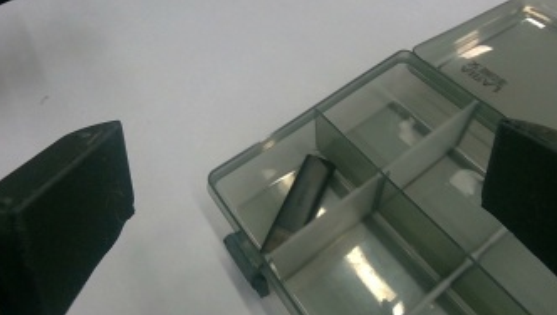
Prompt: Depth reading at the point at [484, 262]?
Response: around 17.5 centimetres

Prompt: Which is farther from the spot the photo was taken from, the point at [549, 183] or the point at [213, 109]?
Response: the point at [213, 109]

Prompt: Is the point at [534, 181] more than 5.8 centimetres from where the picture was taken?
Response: yes

